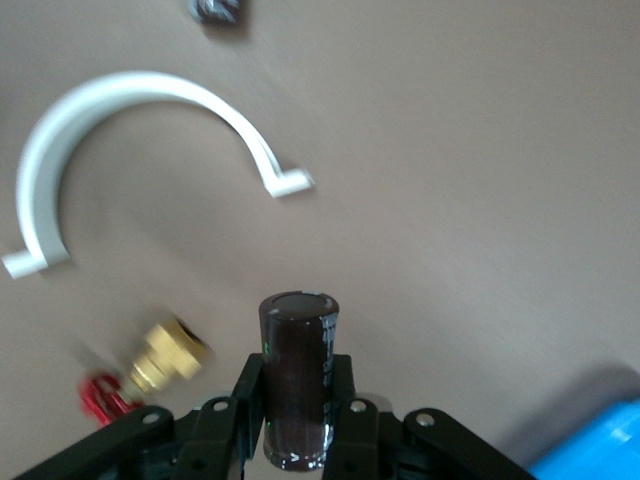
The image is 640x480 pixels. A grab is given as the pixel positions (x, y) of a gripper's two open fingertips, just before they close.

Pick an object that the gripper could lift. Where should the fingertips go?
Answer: [[131, 341], [173, 388]]

